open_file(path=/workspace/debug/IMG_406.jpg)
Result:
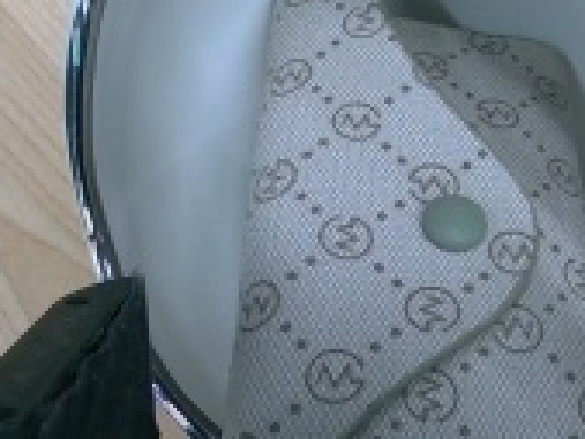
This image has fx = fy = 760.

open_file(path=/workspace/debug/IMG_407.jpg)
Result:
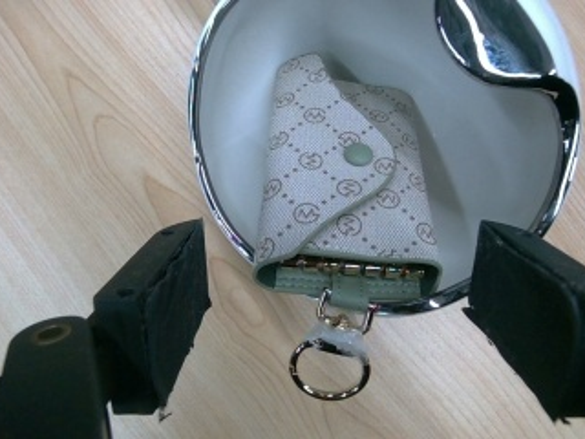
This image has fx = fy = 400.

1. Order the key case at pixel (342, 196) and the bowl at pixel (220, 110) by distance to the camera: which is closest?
the key case
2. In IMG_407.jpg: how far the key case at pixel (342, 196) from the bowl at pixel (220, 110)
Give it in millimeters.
approximately 63 millimetres
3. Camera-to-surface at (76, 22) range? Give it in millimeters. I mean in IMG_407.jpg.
approximately 221 millimetres
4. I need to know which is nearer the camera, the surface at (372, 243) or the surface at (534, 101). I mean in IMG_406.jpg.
the surface at (372, 243)
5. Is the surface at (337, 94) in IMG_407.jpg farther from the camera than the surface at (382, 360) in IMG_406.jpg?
yes
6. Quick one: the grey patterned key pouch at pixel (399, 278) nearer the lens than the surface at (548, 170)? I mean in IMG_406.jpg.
yes
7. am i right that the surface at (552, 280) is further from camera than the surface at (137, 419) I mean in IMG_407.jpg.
no
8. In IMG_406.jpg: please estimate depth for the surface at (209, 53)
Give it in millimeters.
approximately 152 millimetres
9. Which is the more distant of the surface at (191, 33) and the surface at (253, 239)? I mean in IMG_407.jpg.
the surface at (191, 33)
